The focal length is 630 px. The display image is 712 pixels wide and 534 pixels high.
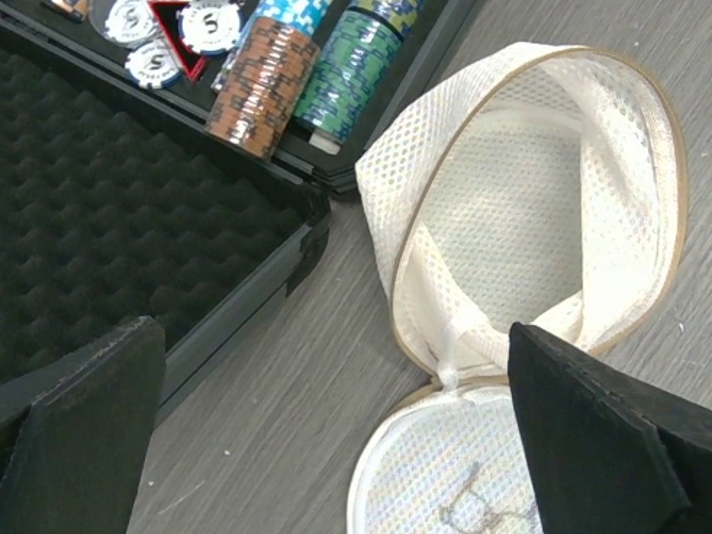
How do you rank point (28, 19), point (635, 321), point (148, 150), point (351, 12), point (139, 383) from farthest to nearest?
point (28, 19) → point (148, 150) → point (351, 12) → point (635, 321) → point (139, 383)

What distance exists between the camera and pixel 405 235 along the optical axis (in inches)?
12.11

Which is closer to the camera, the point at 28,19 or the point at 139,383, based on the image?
the point at 139,383

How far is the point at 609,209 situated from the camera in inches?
11.82

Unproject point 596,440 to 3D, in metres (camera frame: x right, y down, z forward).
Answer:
(0.037, 0.027, 0.097)

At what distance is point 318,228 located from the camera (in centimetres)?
33.8

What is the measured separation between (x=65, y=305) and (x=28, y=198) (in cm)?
8.4

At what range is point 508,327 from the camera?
36.9 cm

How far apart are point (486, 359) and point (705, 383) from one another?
0.12 m

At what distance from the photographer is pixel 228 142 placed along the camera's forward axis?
329 millimetres

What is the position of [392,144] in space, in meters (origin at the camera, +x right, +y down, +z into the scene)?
(0.019, -0.065, 0.333)

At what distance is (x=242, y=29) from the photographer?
14.44 inches

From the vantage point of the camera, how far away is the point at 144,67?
15.24 inches

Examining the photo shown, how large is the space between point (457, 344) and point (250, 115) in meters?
0.16

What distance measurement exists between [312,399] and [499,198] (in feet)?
0.55

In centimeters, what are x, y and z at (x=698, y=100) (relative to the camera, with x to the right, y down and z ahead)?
(20.0, -9.7, 36.7)

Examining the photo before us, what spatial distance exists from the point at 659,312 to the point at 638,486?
30.0 cm

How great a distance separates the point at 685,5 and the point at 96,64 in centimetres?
37.0

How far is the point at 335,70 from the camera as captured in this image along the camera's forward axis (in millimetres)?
347

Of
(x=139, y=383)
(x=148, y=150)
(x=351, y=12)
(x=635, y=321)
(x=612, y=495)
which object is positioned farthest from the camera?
(x=148, y=150)

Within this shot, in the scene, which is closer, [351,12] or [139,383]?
[139,383]

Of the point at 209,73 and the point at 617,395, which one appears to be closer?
the point at 617,395

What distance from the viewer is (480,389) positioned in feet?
1.17
